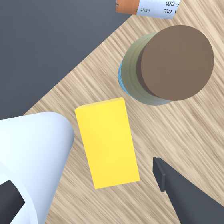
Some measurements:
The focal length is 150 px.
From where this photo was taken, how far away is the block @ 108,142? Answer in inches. Around 6 inches
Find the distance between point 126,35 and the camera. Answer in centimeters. Around 15 centimeters
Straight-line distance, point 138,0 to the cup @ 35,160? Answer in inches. Around 5 inches
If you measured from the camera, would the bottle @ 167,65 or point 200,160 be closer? The bottle @ 167,65
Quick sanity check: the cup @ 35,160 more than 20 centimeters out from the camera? No
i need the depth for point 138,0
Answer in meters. Around 0.12 meters
